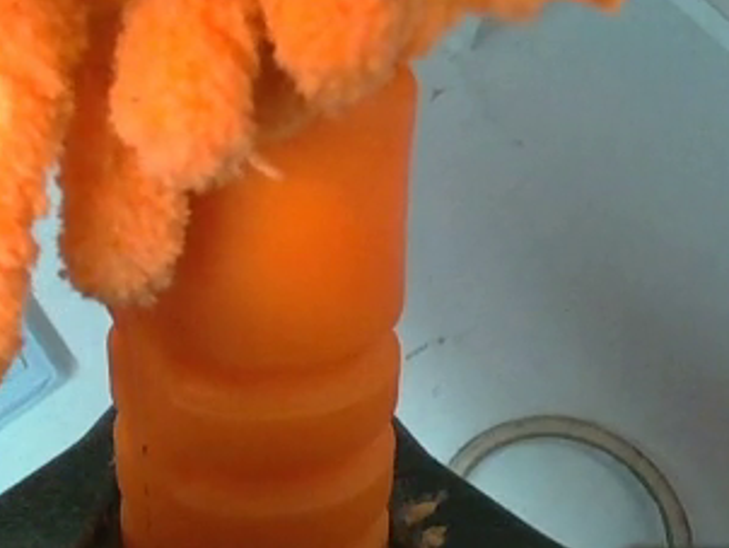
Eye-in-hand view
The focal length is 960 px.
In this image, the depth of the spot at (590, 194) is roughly 39.6 cm.
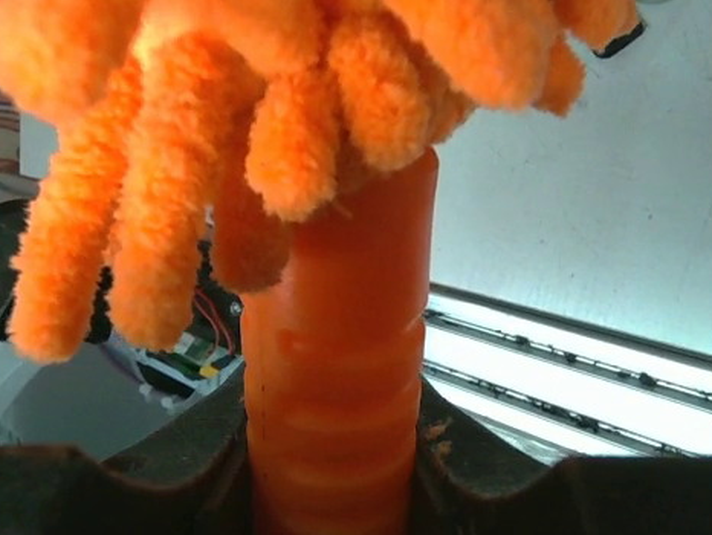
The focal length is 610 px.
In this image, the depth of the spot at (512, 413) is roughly 32.0 cm.
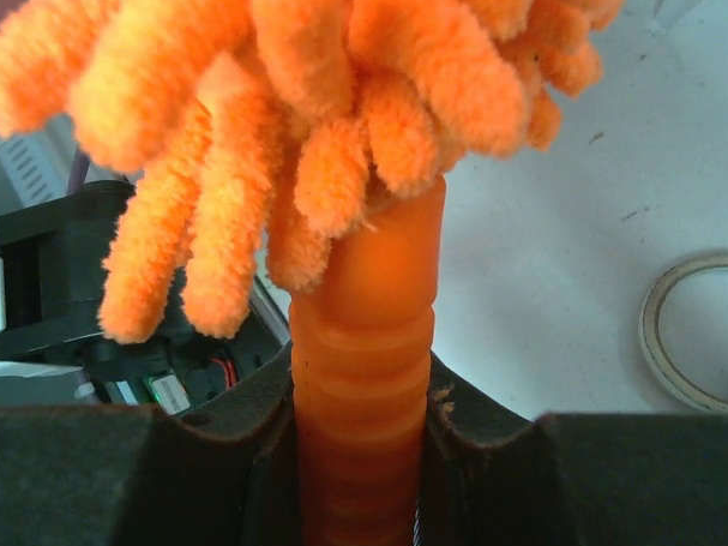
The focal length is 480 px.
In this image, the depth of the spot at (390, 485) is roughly 8.6 cm.
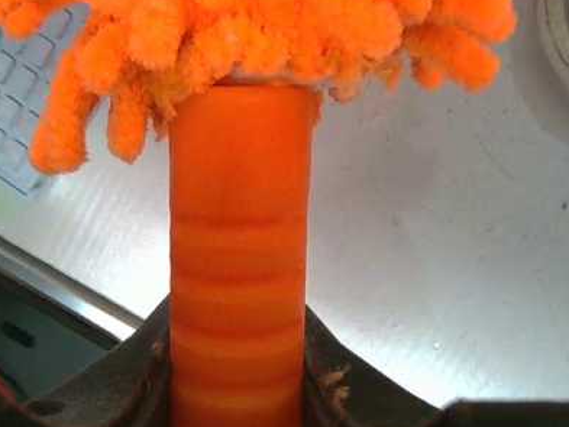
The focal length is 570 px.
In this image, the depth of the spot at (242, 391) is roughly 9.0 cm.
